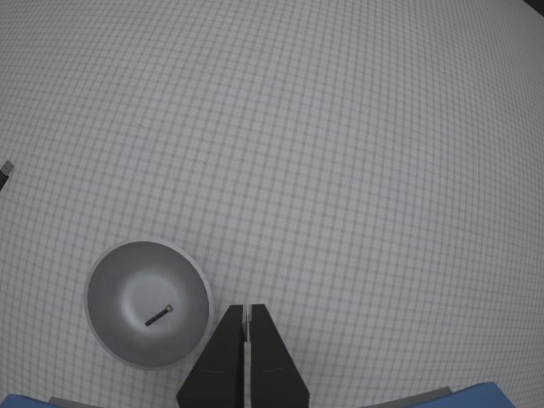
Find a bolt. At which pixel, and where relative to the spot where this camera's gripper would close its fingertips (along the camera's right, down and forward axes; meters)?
(159, 314), offset (-0.073, 0.029, 0.067)

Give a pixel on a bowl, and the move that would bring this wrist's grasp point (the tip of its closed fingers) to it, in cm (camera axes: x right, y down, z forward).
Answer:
(140, 296), offset (-8.9, 1.7, 7.2)

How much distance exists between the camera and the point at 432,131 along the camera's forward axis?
0.28 meters

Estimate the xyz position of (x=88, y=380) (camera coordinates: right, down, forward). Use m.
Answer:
(-0.154, 0.150, 0.200)

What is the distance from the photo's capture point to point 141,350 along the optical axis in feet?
0.65

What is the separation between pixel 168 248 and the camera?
0.21m

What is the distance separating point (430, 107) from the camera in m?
0.29

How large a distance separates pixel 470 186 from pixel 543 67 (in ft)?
1.13

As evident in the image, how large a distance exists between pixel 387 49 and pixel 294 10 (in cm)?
10.8

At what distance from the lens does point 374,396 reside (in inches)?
8.99

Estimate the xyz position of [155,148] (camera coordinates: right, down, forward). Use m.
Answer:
(-0.096, -0.046, 0.242)

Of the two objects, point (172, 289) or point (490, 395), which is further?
point (172, 289)

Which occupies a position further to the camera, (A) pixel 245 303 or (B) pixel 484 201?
(B) pixel 484 201

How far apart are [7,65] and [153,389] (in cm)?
37.2

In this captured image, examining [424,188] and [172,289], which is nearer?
[172,289]

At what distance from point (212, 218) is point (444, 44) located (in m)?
0.34

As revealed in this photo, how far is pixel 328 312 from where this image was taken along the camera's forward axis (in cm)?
23.7

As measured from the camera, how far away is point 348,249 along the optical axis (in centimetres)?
24.8

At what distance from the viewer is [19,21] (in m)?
0.24
